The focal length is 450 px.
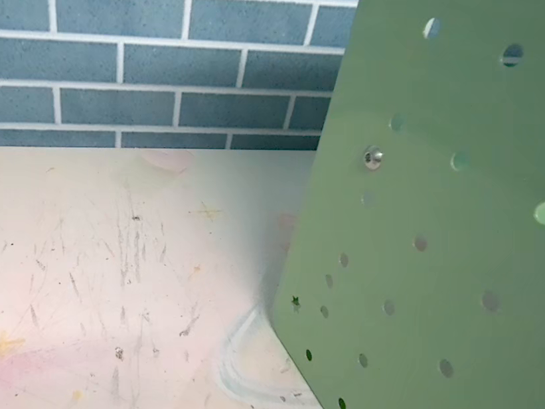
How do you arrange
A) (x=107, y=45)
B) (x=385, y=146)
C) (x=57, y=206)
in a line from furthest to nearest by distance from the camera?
(x=107, y=45), (x=57, y=206), (x=385, y=146)

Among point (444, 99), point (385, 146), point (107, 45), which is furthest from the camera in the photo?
point (107, 45)

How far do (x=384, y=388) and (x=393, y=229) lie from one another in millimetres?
63

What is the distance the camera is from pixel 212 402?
0.22m

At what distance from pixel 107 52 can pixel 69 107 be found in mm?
65

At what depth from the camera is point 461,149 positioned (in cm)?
17.0

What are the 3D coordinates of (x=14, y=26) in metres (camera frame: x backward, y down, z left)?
(-0.385, -0.154, 0.237)

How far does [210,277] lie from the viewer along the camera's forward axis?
1.005 ft

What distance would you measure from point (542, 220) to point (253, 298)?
18.1 cm

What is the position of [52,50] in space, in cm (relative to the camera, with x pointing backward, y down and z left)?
(-40.5, -13.8, 21.2)

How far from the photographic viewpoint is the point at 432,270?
0.18m

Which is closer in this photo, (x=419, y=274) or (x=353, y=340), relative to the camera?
(x=419, y=274)

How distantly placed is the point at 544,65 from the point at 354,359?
126 mm

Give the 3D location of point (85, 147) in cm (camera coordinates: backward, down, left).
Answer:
(-46.2, -5.9, 20.5)

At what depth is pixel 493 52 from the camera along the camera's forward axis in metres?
0.16

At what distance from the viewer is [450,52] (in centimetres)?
17.3

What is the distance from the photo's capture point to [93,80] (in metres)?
0.43

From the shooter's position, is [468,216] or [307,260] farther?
[307,260]

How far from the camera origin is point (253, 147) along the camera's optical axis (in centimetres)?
54.2

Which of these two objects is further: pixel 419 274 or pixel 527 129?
pixel 419 274

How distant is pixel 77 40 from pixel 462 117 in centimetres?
36.5

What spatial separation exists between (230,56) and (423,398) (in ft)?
1.23

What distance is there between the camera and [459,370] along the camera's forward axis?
0.17 m
